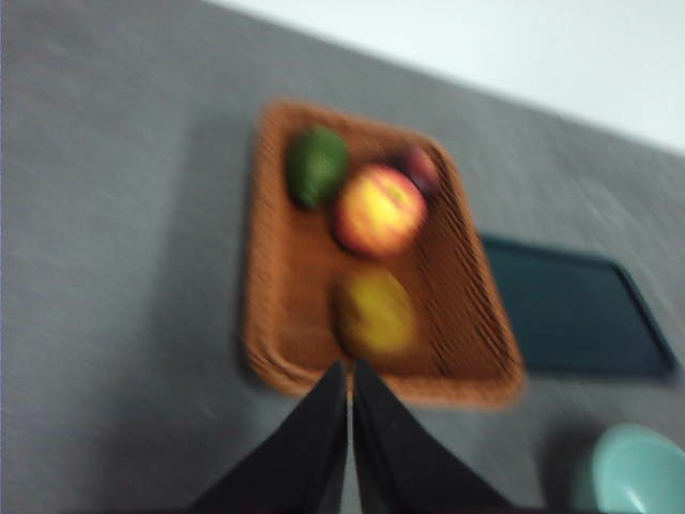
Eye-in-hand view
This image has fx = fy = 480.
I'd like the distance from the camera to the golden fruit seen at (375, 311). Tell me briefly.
It's about 33.8 cm away.
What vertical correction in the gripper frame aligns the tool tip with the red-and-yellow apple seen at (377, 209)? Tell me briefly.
Move 2.7 cm down.
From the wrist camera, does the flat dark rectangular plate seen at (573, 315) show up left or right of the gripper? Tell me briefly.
Right!
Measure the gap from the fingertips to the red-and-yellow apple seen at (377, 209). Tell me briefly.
Estimated at 26.7 cm.
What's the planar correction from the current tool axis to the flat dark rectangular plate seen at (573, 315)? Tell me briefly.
Shift 22.5 cm to the right and 15.8 cm down.
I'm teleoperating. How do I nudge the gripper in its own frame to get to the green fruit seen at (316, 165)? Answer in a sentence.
Travel 3.0 cm to the left, 0.1 cm up and 30.4 cm forward.
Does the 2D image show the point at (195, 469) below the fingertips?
Yes.
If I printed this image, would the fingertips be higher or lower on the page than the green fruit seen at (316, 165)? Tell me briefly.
In the image, the fingertips appear lower than the green fruit seen at (316, 165).
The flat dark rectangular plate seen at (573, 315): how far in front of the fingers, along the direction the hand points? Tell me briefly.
34.0 cm.
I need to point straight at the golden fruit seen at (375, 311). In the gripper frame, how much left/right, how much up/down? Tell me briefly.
Shift 1.6 cm to the right and 8.2 cm down.
